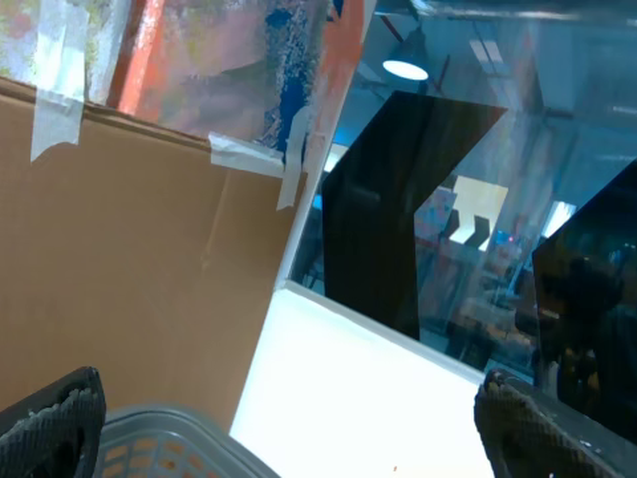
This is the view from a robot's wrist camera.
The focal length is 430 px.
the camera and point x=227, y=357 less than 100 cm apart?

yes

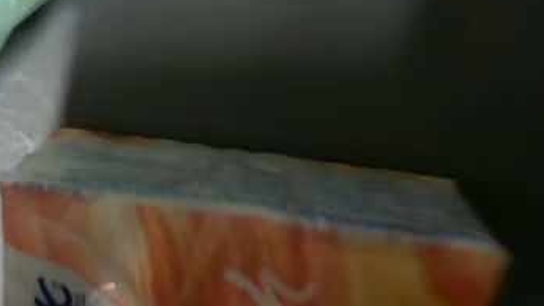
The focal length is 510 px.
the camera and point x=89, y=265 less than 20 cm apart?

yes

